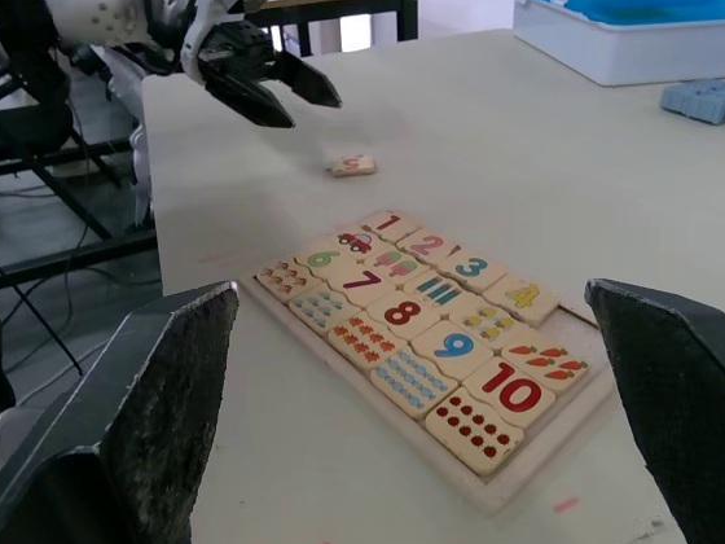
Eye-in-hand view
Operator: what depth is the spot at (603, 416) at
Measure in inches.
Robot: About 8.6 in from the camera.
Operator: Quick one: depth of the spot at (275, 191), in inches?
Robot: About 16.4 in from the camera.
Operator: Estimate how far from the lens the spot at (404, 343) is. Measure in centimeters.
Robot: 26.1 cm from the camera.
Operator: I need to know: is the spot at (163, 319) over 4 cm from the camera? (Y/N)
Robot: Y.
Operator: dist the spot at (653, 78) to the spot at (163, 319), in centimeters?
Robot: It's about 64.4 cm.
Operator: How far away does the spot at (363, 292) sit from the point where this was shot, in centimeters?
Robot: About 29.7 cm from the camera.
